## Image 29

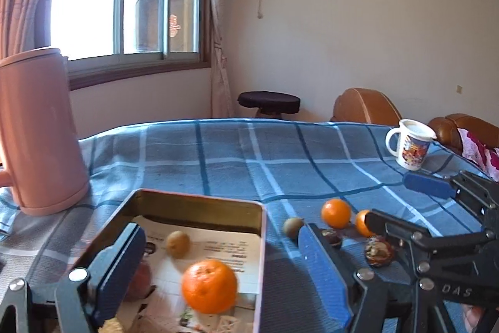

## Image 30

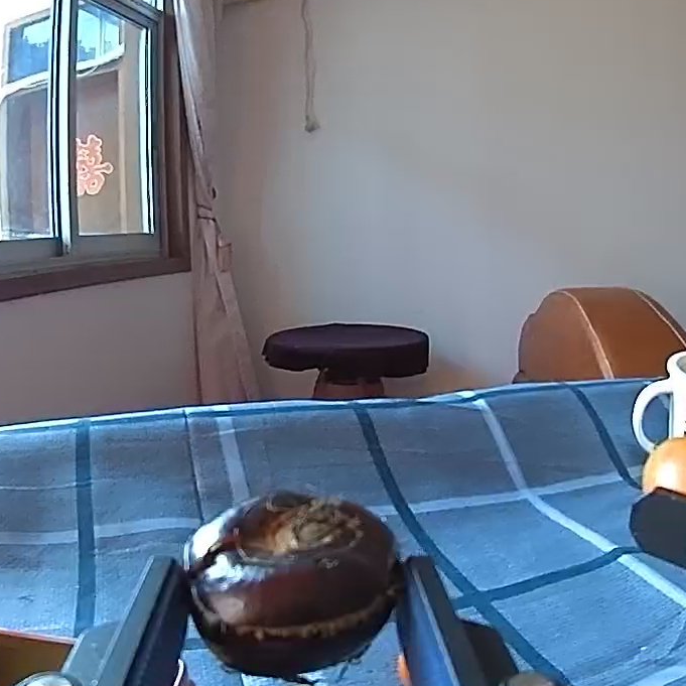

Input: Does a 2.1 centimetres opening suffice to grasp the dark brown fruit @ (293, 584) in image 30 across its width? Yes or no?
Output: no
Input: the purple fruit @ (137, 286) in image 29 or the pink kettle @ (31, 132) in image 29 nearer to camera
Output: the purple fruit
